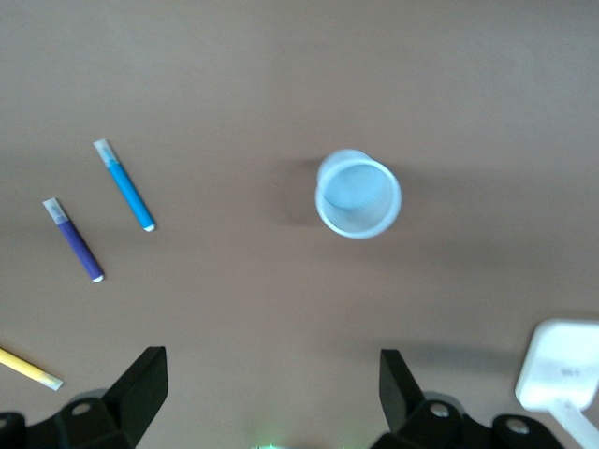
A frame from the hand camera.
Could you tell me the side and height adjustment to line the gripper up with the marker located at column 103, row 147?
1: 246 millimetres to the right / 126 millimetres up 2: 246 millimetres to the left / 126 millimetres up 3: 246 millimetres to the right / 126 millimetres down 4: 246 millimetres to the left / 126 millimetres down
2
How far does the hand need to go straight ahead to be even with the marker located at column 103, row 147?
1: 206 millimetres 2: 328 millimetres
2
